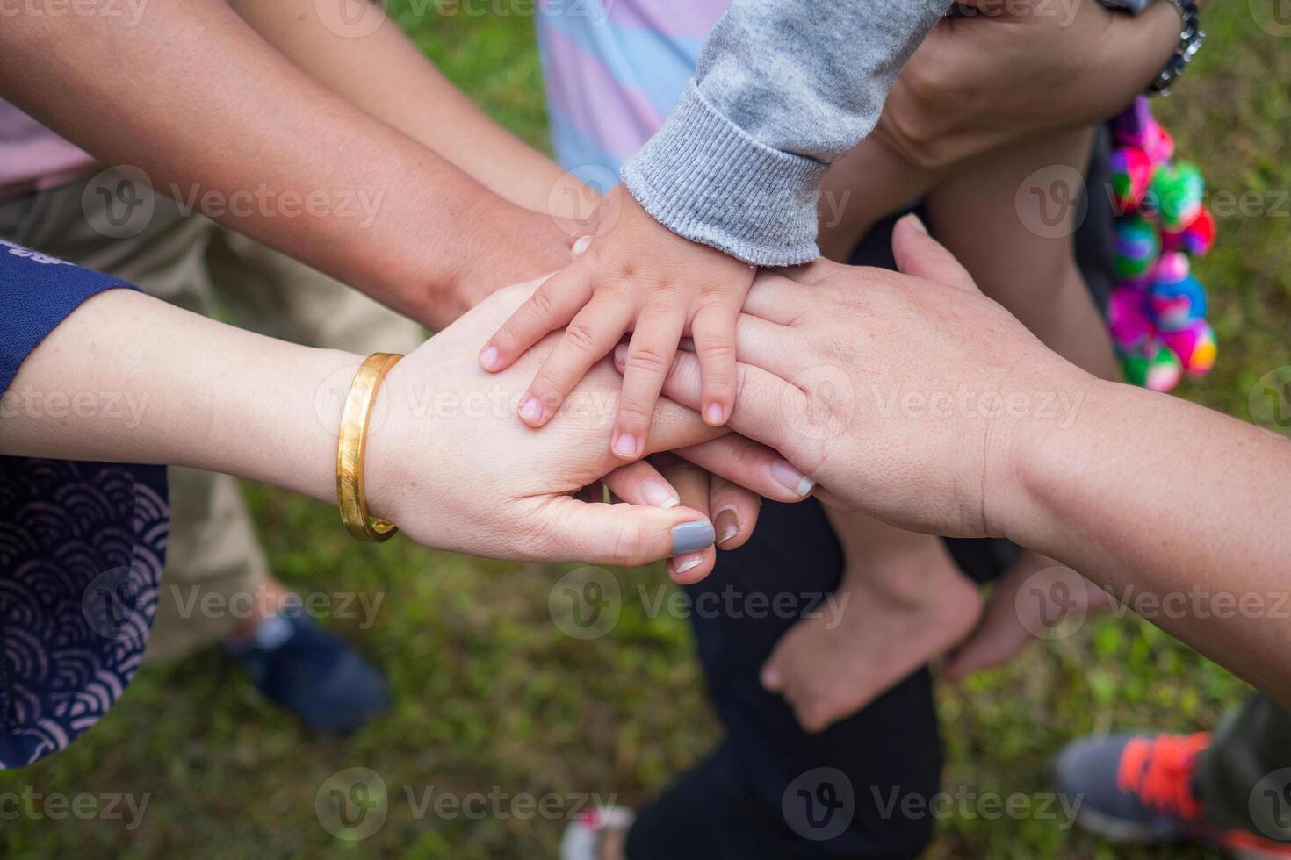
The width of the colorful pom-pom accessory is 5.3cm.
Seen from the camera, of the gold bangle bracelet and the colorful pom-pom accessory the further one is the colorful pom-pom accessory.
The camera depth at the blue sneaker at [313, 675] is 96.1cm.
The bigger of the two, the gold bangle bracelet or the colorful pom-pom accessory, is the colorful pom-pom accessory.
